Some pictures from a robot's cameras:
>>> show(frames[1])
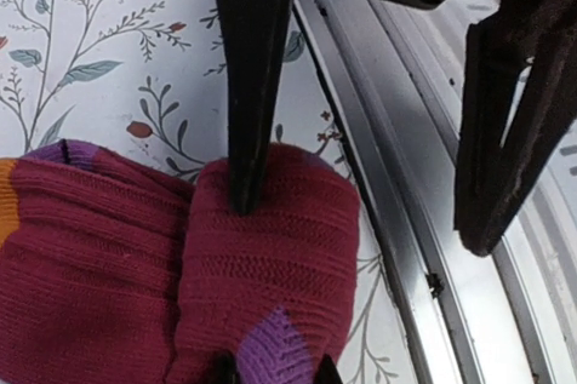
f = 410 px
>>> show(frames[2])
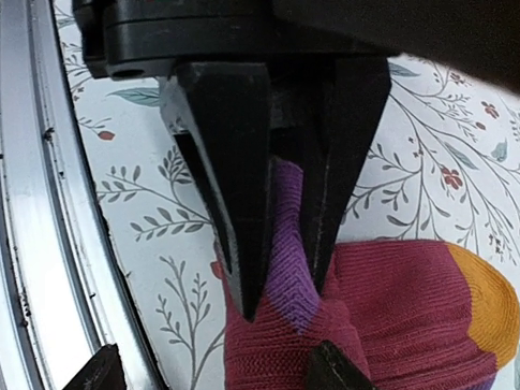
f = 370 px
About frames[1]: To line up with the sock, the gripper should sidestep left.
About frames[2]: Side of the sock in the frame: right.
